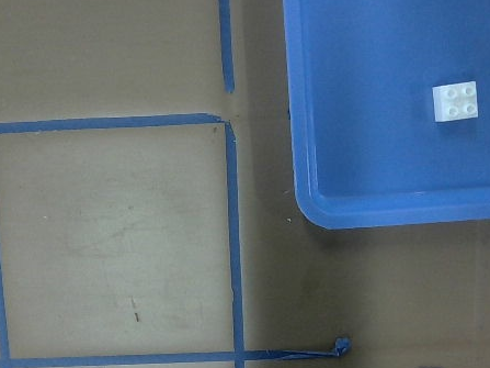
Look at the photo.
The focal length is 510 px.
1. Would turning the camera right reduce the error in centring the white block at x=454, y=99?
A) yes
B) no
A)
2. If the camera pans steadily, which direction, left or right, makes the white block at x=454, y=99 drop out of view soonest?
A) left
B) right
A)
